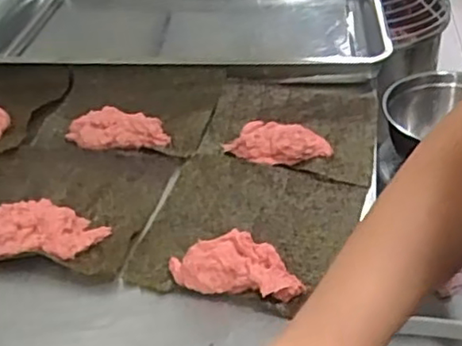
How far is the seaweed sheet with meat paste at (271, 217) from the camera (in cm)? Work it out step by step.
Opposite edges: (124, 277), (364, 189)
True span ≈ 25.3 cm
Span in pixels = √((364 - 124)² + (277 - 189)²) = 256 px
Focal length ≈ 630 px
Depth = focal length × true span / span in pixels = 630 × 25.3 / 256 = 62.3 cm
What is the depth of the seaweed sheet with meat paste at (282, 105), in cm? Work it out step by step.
Opposite edges: (215, 107), (375, 140)
True span ≈ 20.4 cm
Span in pixels = √((375 - 215)² + (140 - 107)²) = 163 px
Depth = focal length × true span / span in pixels = 630 × 20.4 / 163 = 78.8 cm
